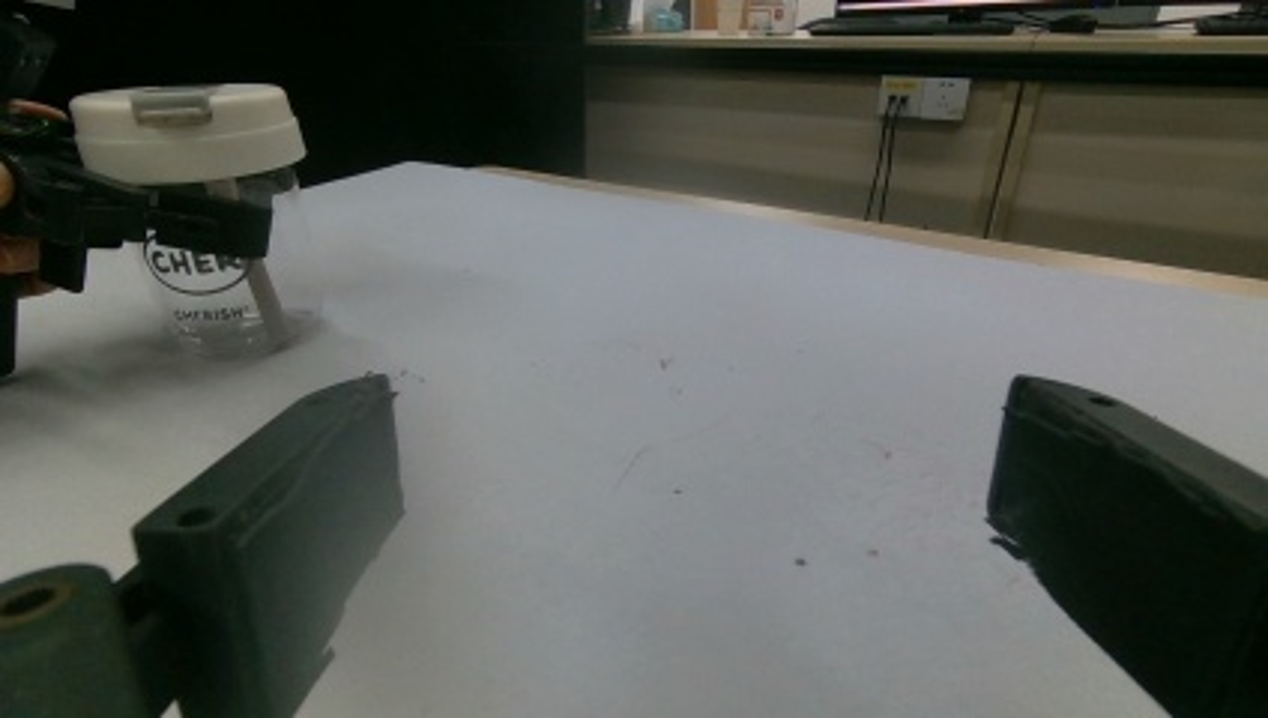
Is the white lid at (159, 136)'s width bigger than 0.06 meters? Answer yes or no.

No.

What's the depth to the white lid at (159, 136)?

I'd estimate 24.8 centimeters.

